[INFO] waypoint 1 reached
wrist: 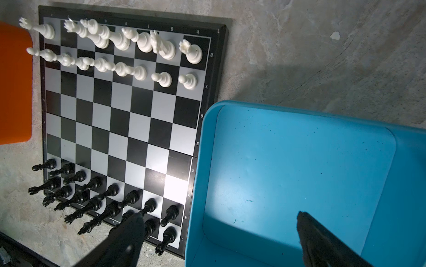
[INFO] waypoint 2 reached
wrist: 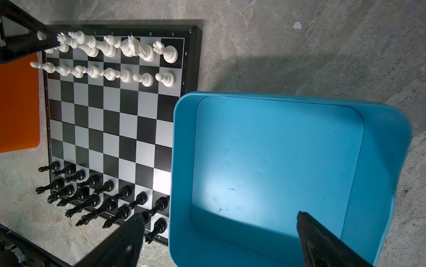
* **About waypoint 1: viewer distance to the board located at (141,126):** 20.8 cm
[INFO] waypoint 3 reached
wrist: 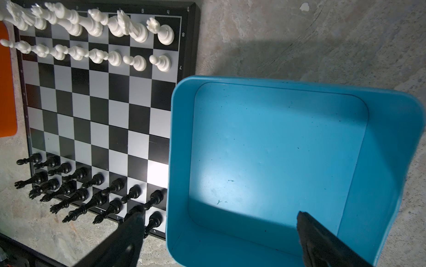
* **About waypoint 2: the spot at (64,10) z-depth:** 26.3 cm
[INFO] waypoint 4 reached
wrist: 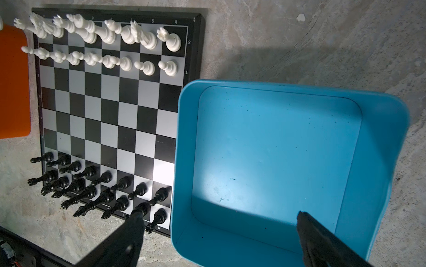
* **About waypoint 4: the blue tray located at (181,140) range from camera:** 16.8 cm
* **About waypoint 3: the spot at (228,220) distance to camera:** 20.6 cm
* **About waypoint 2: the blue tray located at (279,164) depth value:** 17.9 cm
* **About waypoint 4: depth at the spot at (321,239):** 7.0 cm
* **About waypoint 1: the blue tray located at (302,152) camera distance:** 16.8 cm
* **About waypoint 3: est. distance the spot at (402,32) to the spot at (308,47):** 7.7 cm
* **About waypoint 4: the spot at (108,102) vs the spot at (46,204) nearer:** the spot at (108,102)
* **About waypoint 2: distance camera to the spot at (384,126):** 11.8 cm
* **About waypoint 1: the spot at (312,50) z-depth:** 15.5 cm
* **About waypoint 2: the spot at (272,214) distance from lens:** 18.9 cm
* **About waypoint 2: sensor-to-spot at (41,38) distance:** 22.0 cm
